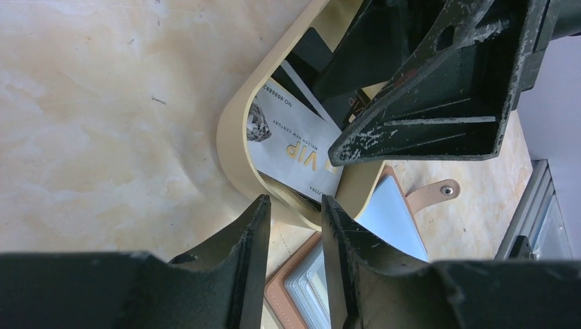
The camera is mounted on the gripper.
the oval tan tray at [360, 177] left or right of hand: right
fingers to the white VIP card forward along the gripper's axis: 54 millimeters
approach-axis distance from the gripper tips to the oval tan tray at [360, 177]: 45 millimeters
